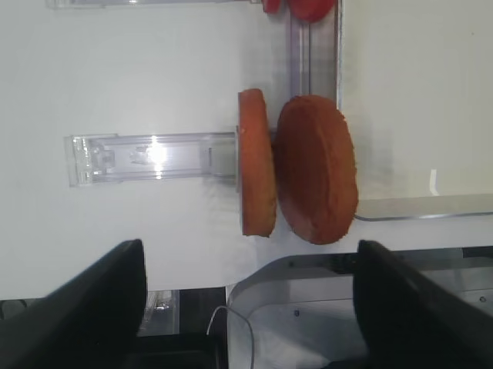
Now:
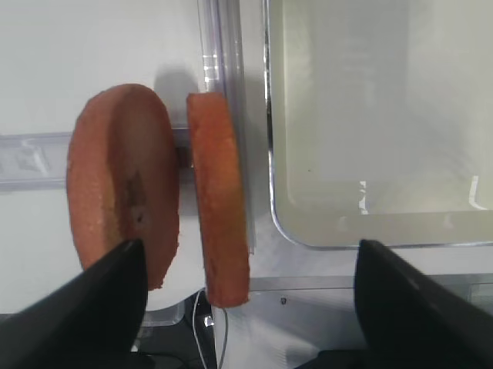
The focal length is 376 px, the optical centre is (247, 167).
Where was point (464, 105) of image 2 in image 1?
[465, 116]
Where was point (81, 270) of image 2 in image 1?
[168, 251]
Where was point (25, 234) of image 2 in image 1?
[126, 219]
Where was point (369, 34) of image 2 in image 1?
[400, 66]
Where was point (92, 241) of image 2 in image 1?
[258, 181]
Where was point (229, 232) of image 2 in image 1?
[347, 176]
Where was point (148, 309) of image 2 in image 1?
[221, 286]
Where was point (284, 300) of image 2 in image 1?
[297, 312]
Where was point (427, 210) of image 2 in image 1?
[442, 195]
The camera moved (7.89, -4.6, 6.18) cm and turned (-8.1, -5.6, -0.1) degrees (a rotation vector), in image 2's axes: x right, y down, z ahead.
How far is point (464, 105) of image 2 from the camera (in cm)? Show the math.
Match in image 1: (465, 116)
Lens distortion: small
With the camera's turn undone = (465, 116) rotated by (8.1, 5.6, 0.1) degrees = (525, 55)
Disparity in x = 525 − 464 = 61 px
Pixels from centre = 525 − 247 = 278 px
Depth = (focal length × move right − pixels from centre × move ahead) ÷ disparity = (376 × 7.89 − 278 × 6.18) ÷ 61 = (2966.64 − 1718.04) ÷ 61 = 1248.6 ÷ 61 = 20.5 cm
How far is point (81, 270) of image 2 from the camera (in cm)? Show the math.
Match in image 1: (168, 251)
Lens distortion: small
With the camera's turn undone = (168, 251) rotated by (8.1, 5.6, 0.1) degrees = (207, 196)
Disparity in x = 207 − 81 = 126 px
Pixels from centre = 207 − 247 = -40 px
Depth = (focal length × move right − pixels from centre × move ahead) ÷ disparity = (376 × 7.89 − (-40) × 6.18) ÷ 126 = (2966.64 − (-247.2)) ÷ 126 = 3213.84 ÷ 126 = 25.5 cm
